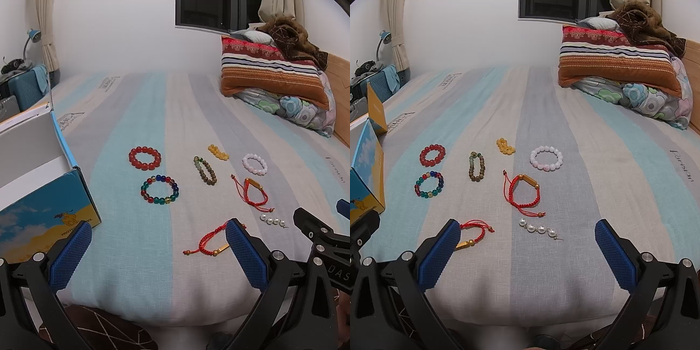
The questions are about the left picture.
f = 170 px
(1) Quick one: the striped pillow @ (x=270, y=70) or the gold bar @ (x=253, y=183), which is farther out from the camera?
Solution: The striped pillow sits farther back.
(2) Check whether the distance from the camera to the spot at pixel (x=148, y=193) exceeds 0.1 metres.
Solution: Yes
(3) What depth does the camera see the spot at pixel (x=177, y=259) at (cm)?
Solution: 20.1 centimetres or so.
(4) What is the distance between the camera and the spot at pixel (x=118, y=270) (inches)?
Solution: It's 7.1 inches away.
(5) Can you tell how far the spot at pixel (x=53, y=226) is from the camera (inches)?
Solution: That's 6.4 inches.
